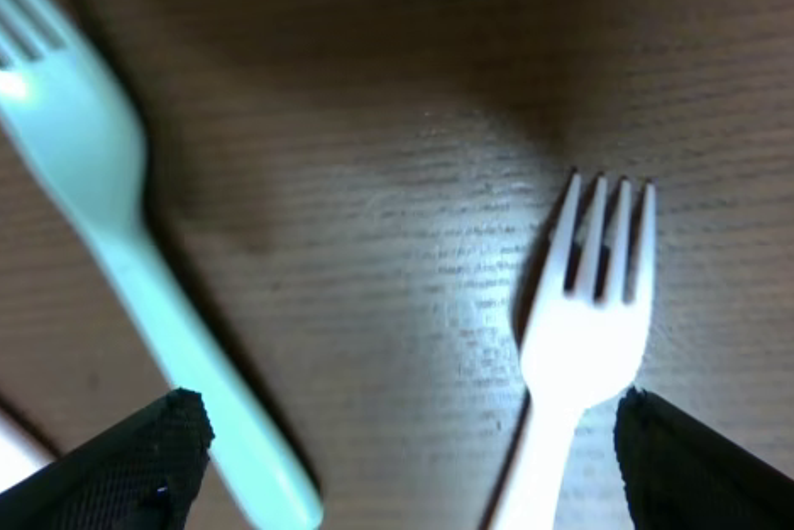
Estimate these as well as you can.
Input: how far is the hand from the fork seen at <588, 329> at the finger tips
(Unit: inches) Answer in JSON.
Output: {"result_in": 1.9}
